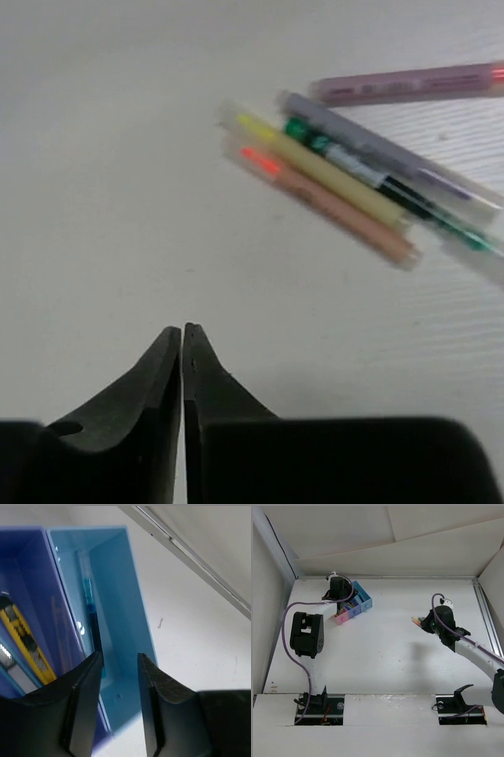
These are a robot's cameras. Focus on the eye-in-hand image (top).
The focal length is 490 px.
[request] Relative to my fingertips, how far to the side is the pinkish pen at (441, 82)? Round it.
[reply] It comes to 0.12 metres right.
[request] Distance from the jaw tips to the pinkish pen at (441, 82) along the approach axis? Round it.
[reply] Close to 0.12 metres.
